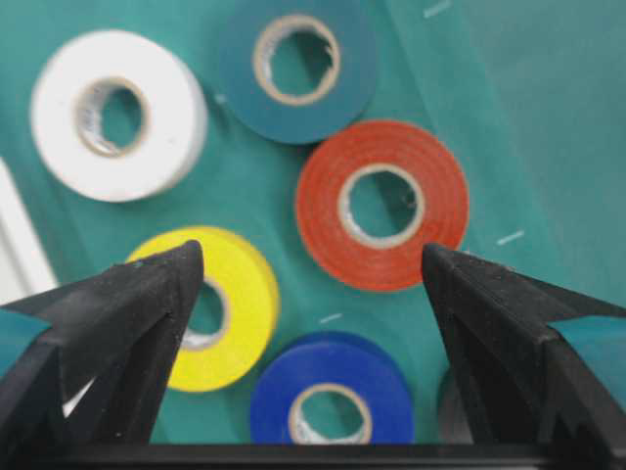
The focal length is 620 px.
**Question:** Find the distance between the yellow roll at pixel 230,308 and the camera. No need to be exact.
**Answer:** ~29 centimeters

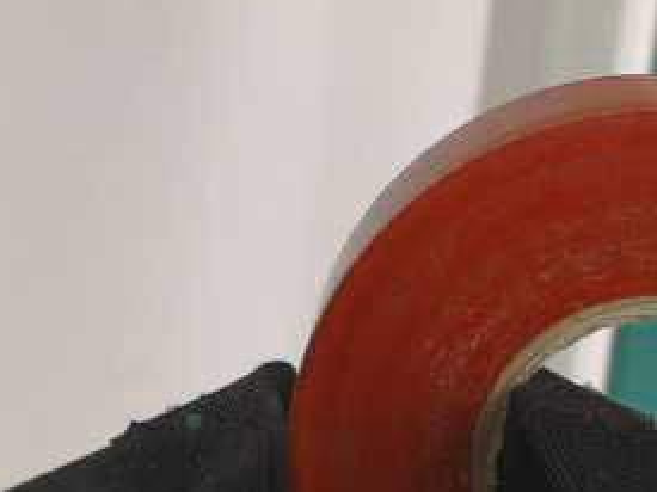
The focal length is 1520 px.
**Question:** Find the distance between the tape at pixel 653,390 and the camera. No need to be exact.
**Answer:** ~40 centimeters

